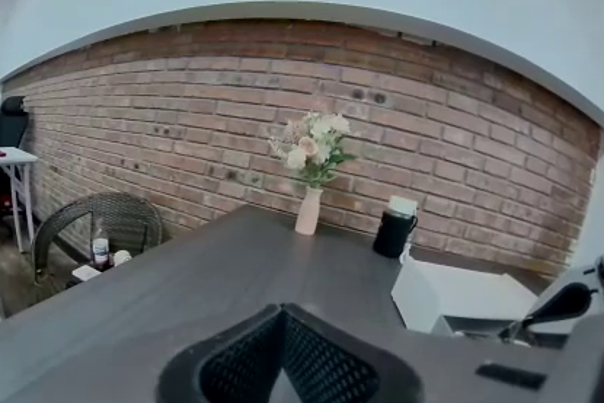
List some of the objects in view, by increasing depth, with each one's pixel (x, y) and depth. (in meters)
white flower bouquet: [310, 146]; 0.462 m
black cup: [395, 229]; 0.526 m
pink vase: [309, 213]; 0.593 m
brown wicker chair: [133, 224]; 0.799 m

